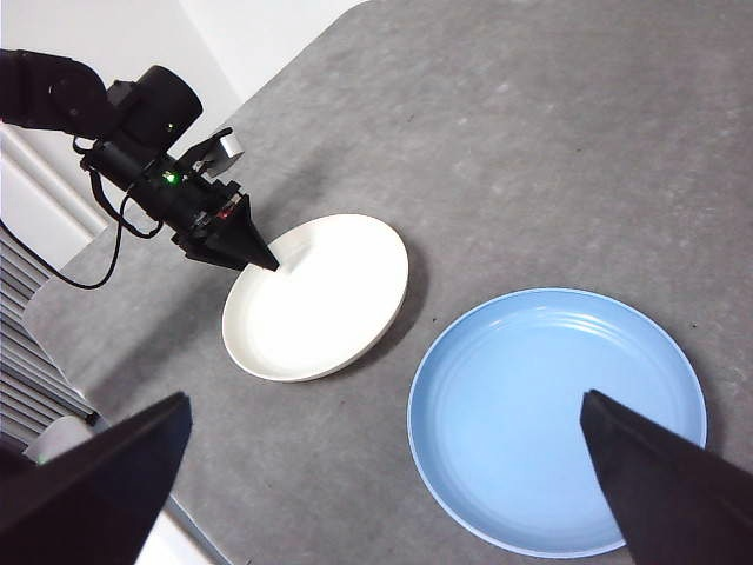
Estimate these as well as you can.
Which way should the end effector shift to line up with the round cream matte plate at column 301, row 320, left or right?
left
Distance the end effector must still advance to come level with the round cream matte plate at column 301, row 320? Report lengths in millimeters. Digits only.
376
how far is the blue plate at column 500, row 383 off the gripper centerline, left or right? Report lengths in millimeters. Digits only. Positive means left.
-88
Looking down the gripper's axis, how far ahead of the tips is the blue plate at column 500, row 383? Report lengths in millimeters. Digits only.
250
